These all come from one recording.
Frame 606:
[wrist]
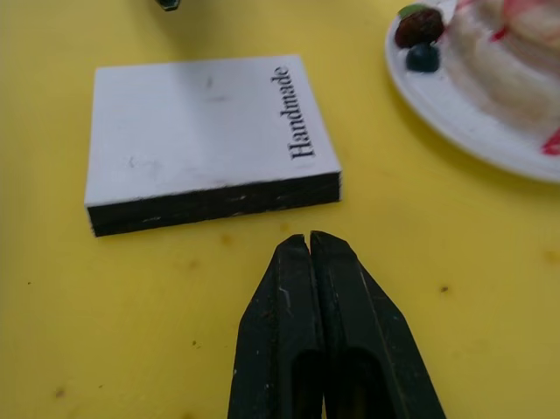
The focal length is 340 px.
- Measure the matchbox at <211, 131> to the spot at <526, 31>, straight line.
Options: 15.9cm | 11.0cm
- 11.0cm
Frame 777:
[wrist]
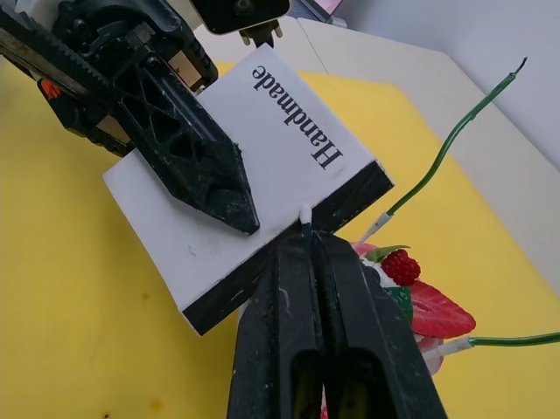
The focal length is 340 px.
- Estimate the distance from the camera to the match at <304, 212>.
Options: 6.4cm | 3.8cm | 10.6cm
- 10.6cm
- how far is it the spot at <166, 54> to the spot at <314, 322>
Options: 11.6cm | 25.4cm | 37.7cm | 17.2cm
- 11.6cm
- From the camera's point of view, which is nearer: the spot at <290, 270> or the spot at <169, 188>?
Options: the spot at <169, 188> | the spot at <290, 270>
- the spot at <290, 270>
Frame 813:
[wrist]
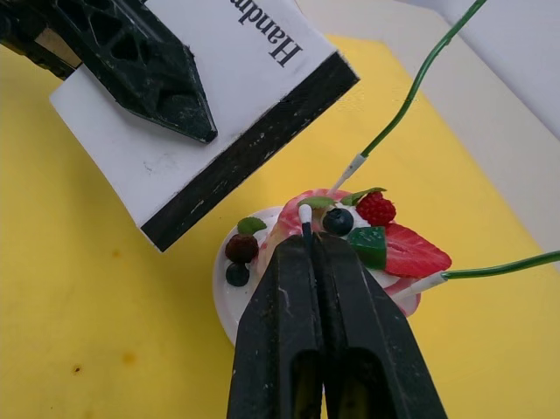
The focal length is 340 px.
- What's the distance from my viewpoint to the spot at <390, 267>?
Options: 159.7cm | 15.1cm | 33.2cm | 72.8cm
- 15.1cm
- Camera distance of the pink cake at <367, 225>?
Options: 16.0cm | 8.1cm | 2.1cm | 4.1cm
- 16.0cm
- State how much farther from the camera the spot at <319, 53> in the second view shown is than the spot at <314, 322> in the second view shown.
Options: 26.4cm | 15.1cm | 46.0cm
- 46.0cm
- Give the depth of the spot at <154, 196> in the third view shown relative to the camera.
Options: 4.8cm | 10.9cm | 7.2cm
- 10.9cm
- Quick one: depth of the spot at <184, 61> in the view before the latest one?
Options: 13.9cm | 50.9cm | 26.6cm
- 13.9cm
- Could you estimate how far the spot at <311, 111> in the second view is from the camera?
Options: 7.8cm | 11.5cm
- 11.5cm
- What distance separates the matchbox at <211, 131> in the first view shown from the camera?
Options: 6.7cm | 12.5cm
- 12.5cm
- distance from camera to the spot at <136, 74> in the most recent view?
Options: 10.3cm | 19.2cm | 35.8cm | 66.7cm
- 10.3cm
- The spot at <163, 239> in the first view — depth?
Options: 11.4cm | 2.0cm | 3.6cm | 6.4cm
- 11.4cm
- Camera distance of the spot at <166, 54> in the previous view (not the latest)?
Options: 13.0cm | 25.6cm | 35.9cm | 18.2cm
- 13.0cm
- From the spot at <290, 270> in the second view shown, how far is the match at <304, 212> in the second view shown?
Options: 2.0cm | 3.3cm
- 3.3cm
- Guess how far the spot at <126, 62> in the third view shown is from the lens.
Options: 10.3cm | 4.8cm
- 10.3cm
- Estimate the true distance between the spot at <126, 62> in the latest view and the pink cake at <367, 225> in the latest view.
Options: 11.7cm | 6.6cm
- 11.7cm
